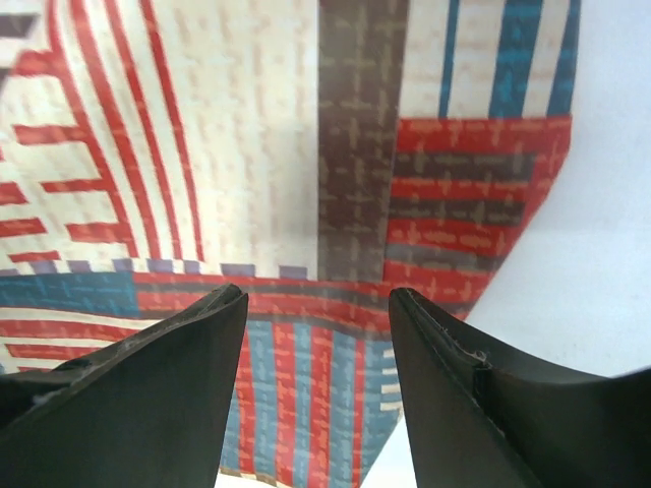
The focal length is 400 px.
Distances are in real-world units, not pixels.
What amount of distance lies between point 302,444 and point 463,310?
12.9 centimetres

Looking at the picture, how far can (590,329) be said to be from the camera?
189mm

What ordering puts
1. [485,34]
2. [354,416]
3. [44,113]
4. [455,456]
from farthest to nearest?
[354,416], [44,113], [485,34], [455,456]

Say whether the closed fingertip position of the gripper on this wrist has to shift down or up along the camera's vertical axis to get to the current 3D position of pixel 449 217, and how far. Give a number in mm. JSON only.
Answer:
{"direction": "up", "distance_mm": 31}

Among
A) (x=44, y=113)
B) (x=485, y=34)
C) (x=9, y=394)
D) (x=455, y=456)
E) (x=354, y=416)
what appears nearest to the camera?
(x=9, y=394)

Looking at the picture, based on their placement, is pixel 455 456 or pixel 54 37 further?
pixel 54 37

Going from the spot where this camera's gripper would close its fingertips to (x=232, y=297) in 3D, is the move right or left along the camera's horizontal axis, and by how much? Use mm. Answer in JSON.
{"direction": "left", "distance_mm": 28}

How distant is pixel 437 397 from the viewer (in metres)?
0.087

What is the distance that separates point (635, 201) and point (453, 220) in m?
0.076

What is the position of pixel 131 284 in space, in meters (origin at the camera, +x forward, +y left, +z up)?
(0.190, 0.096, -0.018)

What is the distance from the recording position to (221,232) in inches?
6.87

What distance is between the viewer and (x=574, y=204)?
6.33 inches

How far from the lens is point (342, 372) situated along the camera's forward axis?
0.206 metres

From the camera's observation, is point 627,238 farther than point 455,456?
Yes

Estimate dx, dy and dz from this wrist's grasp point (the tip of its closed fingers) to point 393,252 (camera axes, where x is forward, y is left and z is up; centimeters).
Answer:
(2.3, -3.2, 1.6)

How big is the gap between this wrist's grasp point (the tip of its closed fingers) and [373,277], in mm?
39

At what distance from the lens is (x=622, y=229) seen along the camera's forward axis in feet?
0.546

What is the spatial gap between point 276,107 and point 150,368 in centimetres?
10.7

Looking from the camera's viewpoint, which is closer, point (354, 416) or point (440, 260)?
point (440, 260)

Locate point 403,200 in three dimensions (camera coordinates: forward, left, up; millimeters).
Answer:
(161, -31, 19)

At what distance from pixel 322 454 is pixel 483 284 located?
0.142 m

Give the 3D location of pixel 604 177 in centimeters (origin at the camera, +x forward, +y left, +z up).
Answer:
(15.5, -11.1, 2.8)

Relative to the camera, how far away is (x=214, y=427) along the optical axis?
107 mm

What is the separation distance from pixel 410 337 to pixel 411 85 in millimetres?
87

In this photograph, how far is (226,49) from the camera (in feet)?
0.452

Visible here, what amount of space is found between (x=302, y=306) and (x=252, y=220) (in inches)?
1.98

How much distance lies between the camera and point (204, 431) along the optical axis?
9.9cm
